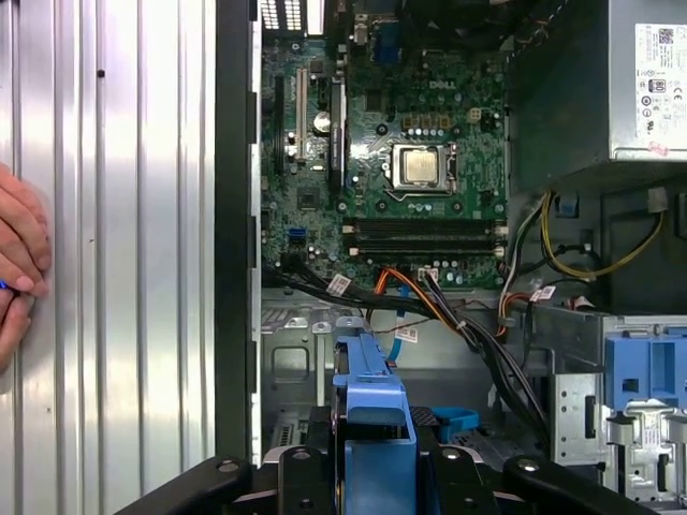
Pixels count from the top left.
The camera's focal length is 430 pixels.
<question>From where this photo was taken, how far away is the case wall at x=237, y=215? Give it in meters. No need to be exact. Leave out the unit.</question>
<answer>0.25</answer>
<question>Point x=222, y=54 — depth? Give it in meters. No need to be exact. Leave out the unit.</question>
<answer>0.26</answer>
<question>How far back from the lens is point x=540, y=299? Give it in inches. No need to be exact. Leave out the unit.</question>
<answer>14</answer>
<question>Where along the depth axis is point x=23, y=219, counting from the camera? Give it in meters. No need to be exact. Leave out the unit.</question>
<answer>0.39</answer>
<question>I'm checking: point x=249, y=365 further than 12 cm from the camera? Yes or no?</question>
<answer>yes</answer>
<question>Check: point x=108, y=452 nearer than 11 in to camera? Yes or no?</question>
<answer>no</answer>
